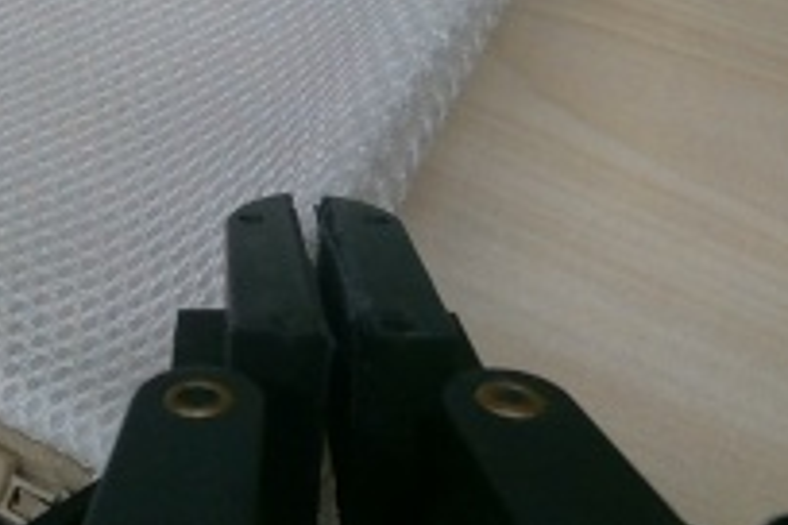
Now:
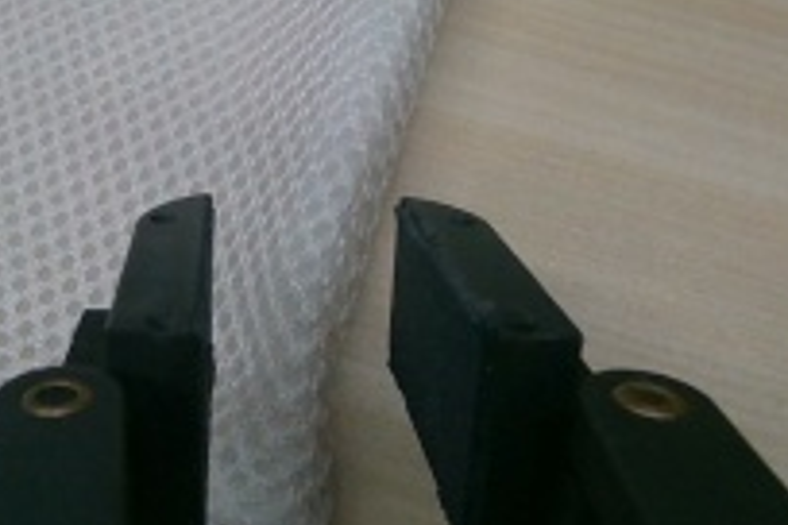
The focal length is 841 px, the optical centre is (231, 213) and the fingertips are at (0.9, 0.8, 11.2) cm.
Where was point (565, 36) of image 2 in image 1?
[561, 238]
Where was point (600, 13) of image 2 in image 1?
[596, 217]
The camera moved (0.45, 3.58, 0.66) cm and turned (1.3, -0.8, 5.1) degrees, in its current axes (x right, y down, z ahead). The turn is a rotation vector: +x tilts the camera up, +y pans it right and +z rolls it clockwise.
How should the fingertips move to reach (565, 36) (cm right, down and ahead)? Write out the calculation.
Match in image 1: (561, 238)
Lens distortion: small
Without the rotation = (561, 238) rotated by (-1.3, 0.8, -5.1) degrees = (577, 227)
Shift in y = 227 - 36 = 191 px
Pixels from centre = 227 - 213 = 14 px
Depth = (focal length · move down - pixels from centre · move ahead) / shift = (841 · 3.58 - 14 · 0.66) / 191 = (3010.78 - 9.24) / 191 = 3001.54 / 191 = 15.7 cm
Right of the camera = (x - centre x) · depth / focal length = (565 - 231) · 15.7 / 841 = 6.2 cm
Down from the camera = (y - centre y) · depth / focal length = (36 - 213) · 15.7 / 841 = -3.3 cm
From the fingertips = (right, down, depth) - fingertips = (6.2, -3.3, 15.7) - (0.9, 0.8, 11.2) = (5.3, -4.1, 4.5) cm
Between the fingers? no
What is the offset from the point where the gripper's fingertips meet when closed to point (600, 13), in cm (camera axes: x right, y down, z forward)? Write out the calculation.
Match in image 1: (596, 217)
Lens distortion: small
Without the rotation = (596, 217) rotated by (-1.3, 0.8, -5.1) degrees = (610, 203)
Shift in y = 203 - 13 = 190 px
Pixels from centre = 203 - 213 = -10 px
Depth = (focal length · move down - pixels from centre · move ahead) / shift = (841 · 3.58 - (-10) · 0.66) / 190 = (3010.78 - (-6.6)) / 190 = 3017.38 / 190 = 15.9 cm
Right of the camera = (x - centre x) · depth / focal length = (600 - 231) · 15.9 / 841 = 7.0 cm
Down from the camera = (y - centre y) · depth / focal length = (13 - 213) · 15.9 / 841 = -3.8 cm
From the fingertips = (right, down, depth) - fingertips = (7.0, -3.8, 15.9) - (0.9, 0.8, 11.2) = (6.1, -4.6, 4.7) cm
Between the fingers? no
